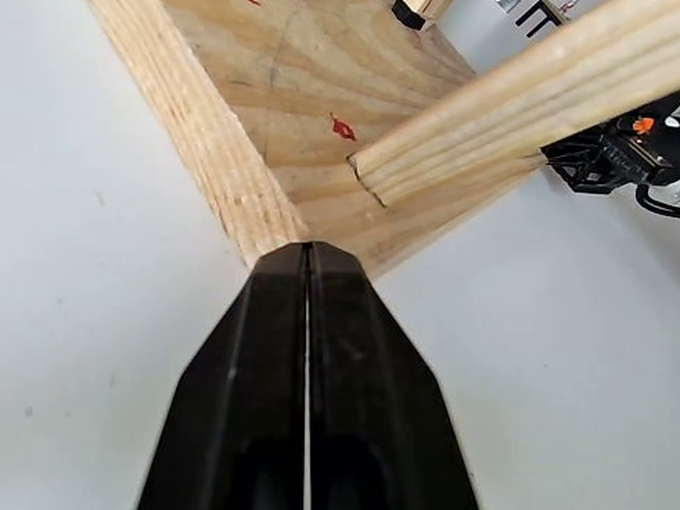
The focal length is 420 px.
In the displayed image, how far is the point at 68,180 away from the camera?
10.9 centimetres

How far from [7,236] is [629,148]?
1.265ft

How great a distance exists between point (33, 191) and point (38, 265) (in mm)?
21

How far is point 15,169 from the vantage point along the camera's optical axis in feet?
0.333

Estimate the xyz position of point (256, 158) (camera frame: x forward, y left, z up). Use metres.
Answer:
(0.117, 0.024, 0.027)

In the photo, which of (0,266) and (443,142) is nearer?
(0,266)

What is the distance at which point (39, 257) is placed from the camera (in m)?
0.096

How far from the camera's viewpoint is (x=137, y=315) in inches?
4.06

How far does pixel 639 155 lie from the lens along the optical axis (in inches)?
13.03

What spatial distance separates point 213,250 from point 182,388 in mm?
69

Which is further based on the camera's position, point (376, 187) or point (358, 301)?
point (376, 187)

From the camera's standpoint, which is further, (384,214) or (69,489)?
(384,214)

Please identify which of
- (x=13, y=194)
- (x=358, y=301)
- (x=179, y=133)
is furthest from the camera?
(x=179, y=133)

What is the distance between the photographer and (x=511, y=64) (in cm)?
12.1

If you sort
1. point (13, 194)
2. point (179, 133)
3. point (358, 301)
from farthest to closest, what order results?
point (179, 133)
point (13, 194)
point (358, 301)

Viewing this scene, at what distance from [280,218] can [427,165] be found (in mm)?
56

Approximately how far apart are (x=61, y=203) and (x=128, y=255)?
0.070 feet

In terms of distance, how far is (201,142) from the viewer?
126mm

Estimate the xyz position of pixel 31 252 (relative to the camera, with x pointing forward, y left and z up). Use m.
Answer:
(0.095, 0.074, 0.000)

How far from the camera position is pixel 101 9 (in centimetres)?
13.9

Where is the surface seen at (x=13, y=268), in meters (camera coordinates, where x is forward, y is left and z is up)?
(0.091, 0.075, -0.003)

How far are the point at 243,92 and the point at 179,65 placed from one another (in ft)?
0.080

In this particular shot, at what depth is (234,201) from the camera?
4.84 inches
